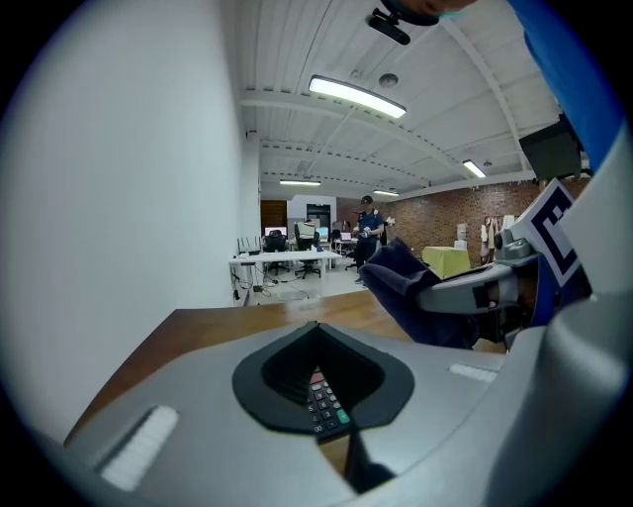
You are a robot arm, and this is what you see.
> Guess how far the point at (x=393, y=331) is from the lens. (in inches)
18.0 inches
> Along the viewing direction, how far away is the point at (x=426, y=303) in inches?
5.1 inches
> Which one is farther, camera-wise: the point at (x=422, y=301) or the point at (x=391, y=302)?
The point at (x=391, y=302)
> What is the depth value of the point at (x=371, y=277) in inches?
6.9 inches
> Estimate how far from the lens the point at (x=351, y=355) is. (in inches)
2.9 inches
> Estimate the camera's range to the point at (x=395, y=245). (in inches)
6.9 inches
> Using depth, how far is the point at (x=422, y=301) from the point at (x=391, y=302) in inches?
1.4 inches
